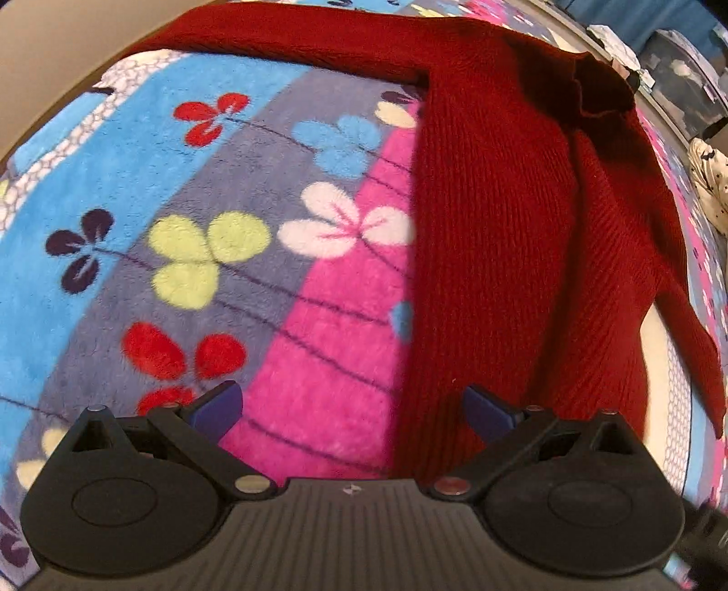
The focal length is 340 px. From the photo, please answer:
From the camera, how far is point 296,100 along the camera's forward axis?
235 mm

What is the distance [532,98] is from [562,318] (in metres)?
0.323

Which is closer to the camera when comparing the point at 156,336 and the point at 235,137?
the point at 156,336

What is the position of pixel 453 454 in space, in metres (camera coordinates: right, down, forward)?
(0.051, 0.077, 0.157)

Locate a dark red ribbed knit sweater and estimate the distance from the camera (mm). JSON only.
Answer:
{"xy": [496, 237], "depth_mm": 216}

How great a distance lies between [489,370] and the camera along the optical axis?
180 millimetres

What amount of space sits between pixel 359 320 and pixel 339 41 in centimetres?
28.6

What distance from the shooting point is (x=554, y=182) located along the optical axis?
10.48 inches

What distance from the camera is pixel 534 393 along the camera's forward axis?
0.181 metres

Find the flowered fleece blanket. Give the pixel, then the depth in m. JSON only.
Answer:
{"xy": [218, 237], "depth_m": 0.176}

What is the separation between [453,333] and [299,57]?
27.5 cm

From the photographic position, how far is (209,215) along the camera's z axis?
17.8 centimetres

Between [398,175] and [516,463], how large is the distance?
21.3 cm

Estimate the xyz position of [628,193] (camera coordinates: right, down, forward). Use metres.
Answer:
(0.349, -0.141, 0.308)

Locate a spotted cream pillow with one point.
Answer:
(710, 181)

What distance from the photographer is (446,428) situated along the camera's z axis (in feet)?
0.533

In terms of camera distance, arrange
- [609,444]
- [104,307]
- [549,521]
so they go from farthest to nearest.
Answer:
[104,307], [609,444], [549,521]

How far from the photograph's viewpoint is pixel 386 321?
189 millimetres

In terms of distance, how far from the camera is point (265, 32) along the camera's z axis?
0.801 ft

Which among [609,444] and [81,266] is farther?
[81,266]
